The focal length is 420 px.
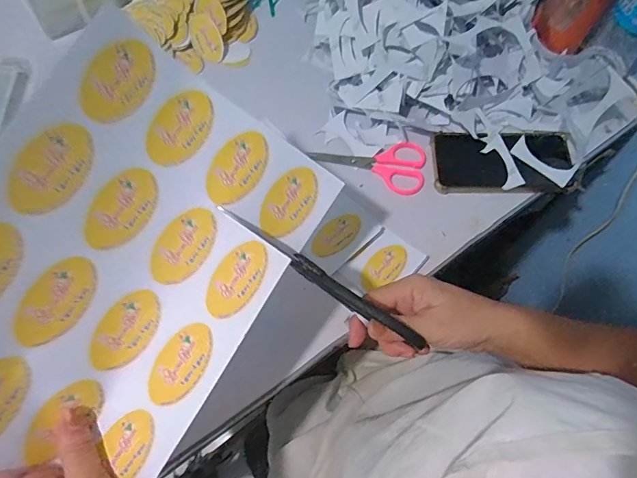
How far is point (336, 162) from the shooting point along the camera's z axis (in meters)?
0.51

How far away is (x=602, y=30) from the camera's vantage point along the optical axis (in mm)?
498

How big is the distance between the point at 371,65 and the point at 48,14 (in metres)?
0.42

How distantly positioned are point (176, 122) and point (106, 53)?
0.06 m

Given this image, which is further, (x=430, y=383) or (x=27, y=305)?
(x=430, y=383)

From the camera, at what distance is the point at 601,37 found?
0.51m

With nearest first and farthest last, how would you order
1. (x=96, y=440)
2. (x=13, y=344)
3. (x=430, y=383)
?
(x=13, y=344), (x=96, y=440), (x=430, y=383)

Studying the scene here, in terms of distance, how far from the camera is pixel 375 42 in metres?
0.50

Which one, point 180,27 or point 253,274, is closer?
point 253,274

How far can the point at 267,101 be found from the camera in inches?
21.72

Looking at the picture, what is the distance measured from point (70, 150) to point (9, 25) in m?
0.46

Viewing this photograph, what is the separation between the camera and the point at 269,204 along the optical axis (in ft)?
1.13

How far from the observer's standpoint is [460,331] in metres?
0.33

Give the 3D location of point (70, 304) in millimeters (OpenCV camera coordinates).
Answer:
(-169, 45, 302)

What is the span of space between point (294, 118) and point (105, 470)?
408 millimetres

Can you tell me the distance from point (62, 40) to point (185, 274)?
1.451ft

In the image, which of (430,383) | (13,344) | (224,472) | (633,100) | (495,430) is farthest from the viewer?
(224,472)

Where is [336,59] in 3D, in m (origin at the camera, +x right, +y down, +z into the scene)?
(0.023, -0.228, 0.535)

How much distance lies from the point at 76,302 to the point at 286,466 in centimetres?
33.9

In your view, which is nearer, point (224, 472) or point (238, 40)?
point (238, 40)

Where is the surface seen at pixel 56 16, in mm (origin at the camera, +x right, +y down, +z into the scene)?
(-340, -290, 577)

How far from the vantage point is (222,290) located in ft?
1.07

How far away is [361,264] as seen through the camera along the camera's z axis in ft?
1.53
